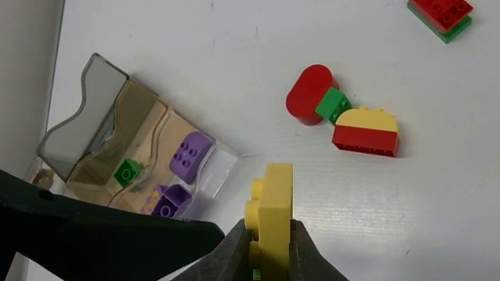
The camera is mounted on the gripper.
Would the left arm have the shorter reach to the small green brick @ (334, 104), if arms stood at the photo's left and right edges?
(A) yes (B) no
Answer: B
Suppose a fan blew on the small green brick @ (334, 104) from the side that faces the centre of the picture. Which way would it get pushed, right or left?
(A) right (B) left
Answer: A
